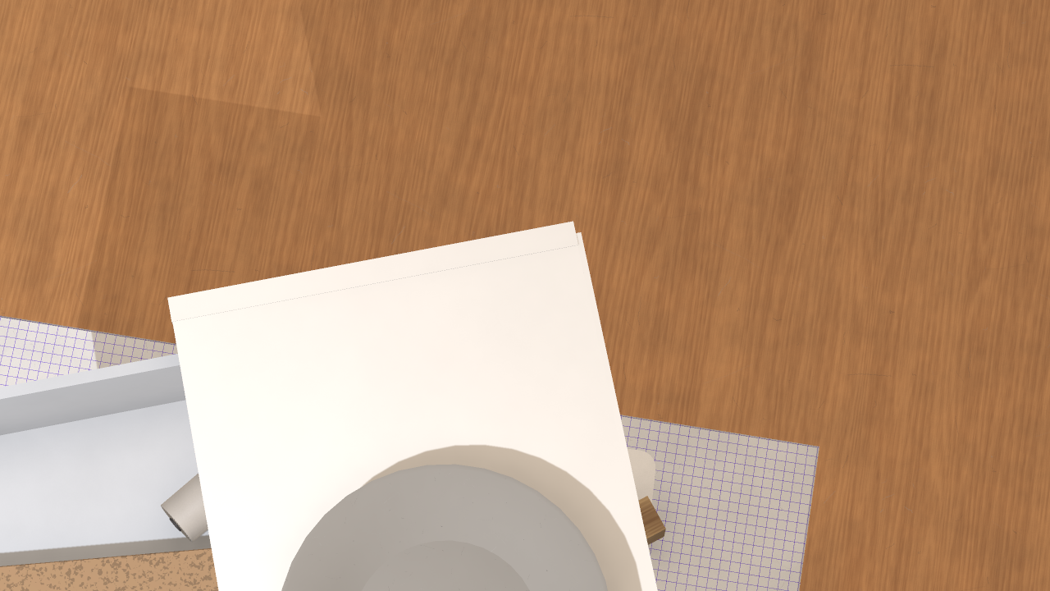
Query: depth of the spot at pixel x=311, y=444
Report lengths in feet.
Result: 6.3 ft.
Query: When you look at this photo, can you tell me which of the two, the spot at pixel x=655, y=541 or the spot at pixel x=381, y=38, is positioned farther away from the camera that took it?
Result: The spot at pixel x=381, y=38.
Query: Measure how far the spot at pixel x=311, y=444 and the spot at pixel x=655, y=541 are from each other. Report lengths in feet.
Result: 1.9 ft.
